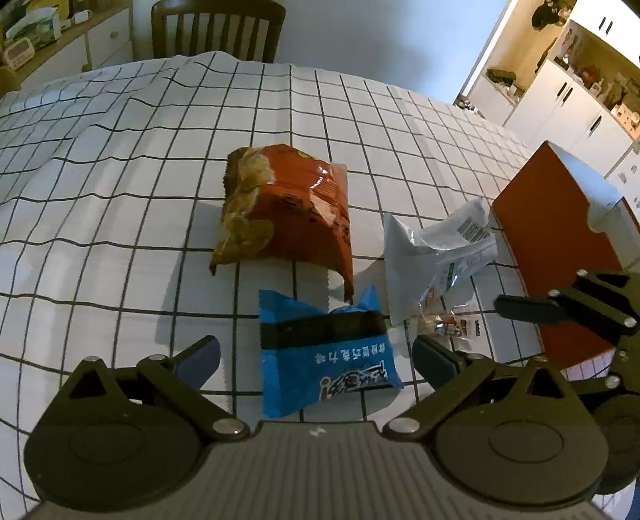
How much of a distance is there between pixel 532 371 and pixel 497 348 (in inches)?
6.30

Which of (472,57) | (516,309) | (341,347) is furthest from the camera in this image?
(472,57)

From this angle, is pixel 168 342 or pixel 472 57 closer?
pixel 168 342

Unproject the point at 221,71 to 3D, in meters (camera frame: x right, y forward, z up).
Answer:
(-0.129, 0.326, 0.264)

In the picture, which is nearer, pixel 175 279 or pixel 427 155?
pixel 175 279

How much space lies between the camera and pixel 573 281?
19.4cm

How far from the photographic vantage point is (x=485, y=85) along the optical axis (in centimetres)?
207.9

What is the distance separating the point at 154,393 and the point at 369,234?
0.631 feet

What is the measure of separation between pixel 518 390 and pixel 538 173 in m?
0.270

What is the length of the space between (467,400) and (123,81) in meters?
0.470

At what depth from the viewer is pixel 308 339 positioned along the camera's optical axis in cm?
14.8

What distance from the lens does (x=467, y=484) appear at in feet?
0.124

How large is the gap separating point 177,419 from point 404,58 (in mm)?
1209

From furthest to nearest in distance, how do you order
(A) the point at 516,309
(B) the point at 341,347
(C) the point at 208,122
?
(C) the point at 208,122, (A) the point at 516,309, (B) the point at 341,347

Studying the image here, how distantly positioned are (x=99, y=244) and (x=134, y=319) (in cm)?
6.8

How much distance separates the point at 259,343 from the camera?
0.173 metres

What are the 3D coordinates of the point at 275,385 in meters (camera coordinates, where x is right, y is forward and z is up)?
(-0.021, 0.142, -0.059)

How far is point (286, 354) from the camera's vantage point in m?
0.147

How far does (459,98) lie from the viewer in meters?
2.300

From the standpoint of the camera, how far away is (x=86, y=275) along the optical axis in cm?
16.1

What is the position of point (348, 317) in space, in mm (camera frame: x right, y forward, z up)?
(17, 155, -26)

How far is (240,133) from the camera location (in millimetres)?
264

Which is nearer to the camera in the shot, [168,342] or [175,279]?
[168,342]
